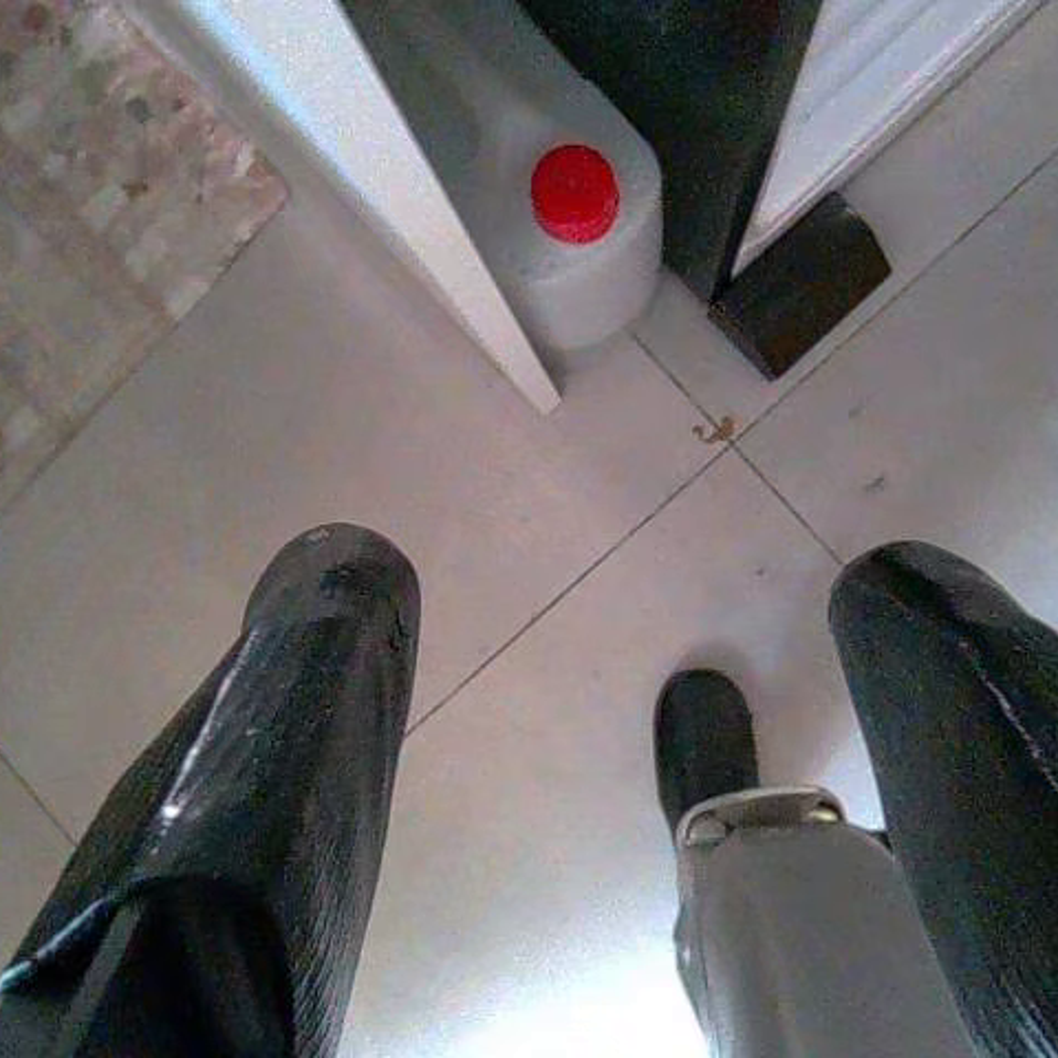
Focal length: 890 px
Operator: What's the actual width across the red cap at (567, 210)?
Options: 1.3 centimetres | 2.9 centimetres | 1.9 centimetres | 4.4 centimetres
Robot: 4.4 centimetres
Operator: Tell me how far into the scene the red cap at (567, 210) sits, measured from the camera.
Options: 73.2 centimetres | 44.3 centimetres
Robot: 44.3 centimetres
